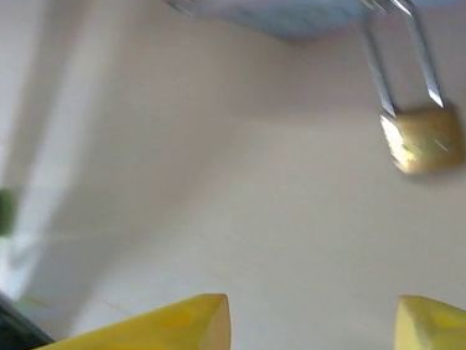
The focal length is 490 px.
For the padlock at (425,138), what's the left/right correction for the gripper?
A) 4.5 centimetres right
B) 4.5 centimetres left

A

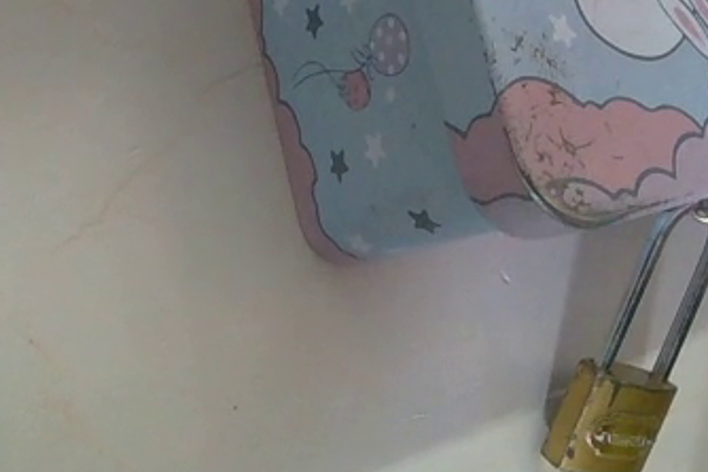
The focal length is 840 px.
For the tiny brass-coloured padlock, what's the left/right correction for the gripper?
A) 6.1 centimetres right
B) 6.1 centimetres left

A

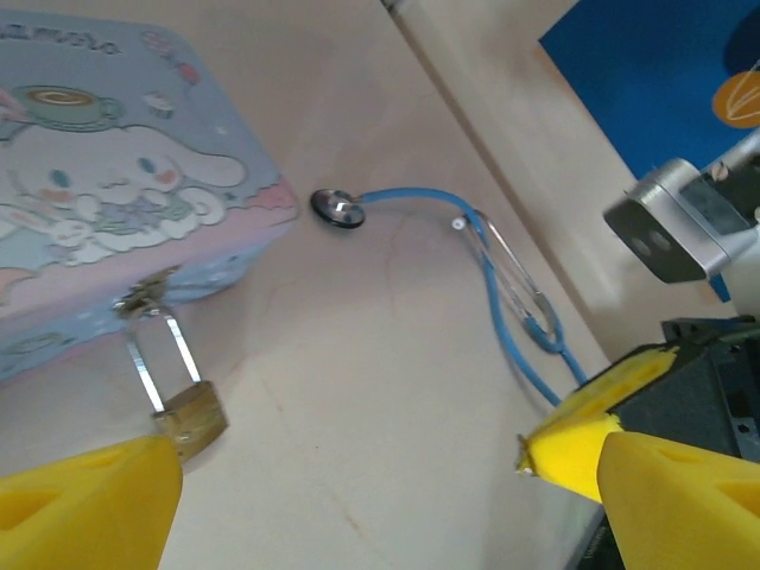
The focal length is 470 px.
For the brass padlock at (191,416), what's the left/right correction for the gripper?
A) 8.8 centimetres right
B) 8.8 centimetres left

B

